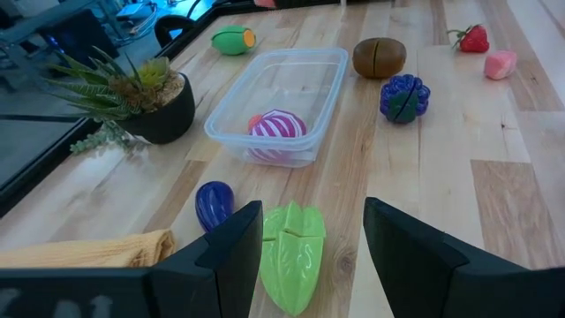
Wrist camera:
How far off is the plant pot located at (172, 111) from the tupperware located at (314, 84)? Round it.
roughly 0.19 m
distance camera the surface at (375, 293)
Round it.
roughly 0.20 m
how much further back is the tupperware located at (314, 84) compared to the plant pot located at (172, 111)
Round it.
roughly 0.07 m
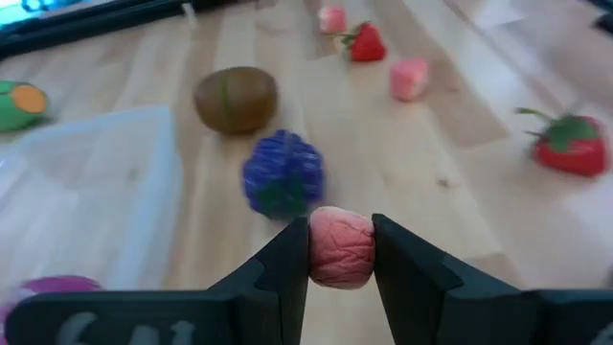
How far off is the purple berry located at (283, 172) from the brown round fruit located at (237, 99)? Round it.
roughly 0.09 m
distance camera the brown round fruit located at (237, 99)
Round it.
roughly 0.23 m
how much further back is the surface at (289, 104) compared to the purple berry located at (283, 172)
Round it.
roughly 0.11 m
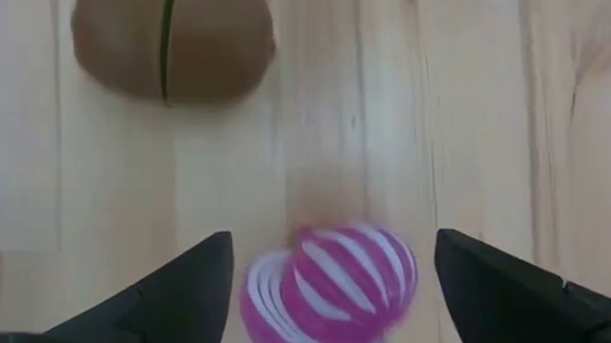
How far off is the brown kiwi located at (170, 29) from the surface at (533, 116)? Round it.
roughly 0.16 m
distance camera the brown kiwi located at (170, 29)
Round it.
roughly 0.12 m
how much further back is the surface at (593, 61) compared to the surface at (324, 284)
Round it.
roughly 0.06 m
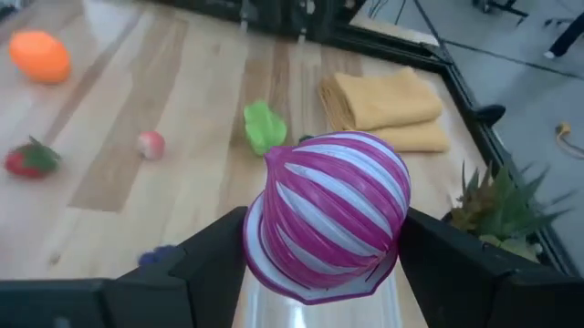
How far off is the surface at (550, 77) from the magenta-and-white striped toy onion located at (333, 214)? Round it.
roughly 4.08 m
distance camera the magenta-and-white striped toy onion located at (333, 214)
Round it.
roughly 0.08 m
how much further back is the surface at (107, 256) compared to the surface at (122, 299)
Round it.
roughly 0.22 m
